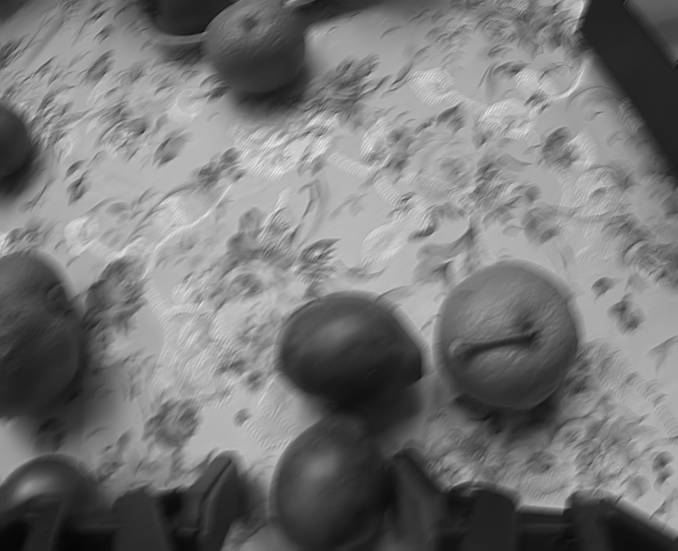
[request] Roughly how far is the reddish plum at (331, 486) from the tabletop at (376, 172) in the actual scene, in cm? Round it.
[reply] 12
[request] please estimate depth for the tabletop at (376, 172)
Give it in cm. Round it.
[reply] 19
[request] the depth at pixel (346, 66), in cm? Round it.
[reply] 21
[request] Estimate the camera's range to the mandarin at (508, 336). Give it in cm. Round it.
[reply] 14
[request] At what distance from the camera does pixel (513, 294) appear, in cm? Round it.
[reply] 14
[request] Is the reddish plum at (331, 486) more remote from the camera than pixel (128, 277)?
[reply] No
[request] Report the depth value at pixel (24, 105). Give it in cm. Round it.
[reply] 23
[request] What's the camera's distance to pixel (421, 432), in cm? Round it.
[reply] 16
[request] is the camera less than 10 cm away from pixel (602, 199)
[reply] No
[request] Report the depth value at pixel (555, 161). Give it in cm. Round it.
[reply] 19
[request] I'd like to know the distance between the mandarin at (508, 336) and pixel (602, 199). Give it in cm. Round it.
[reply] 8
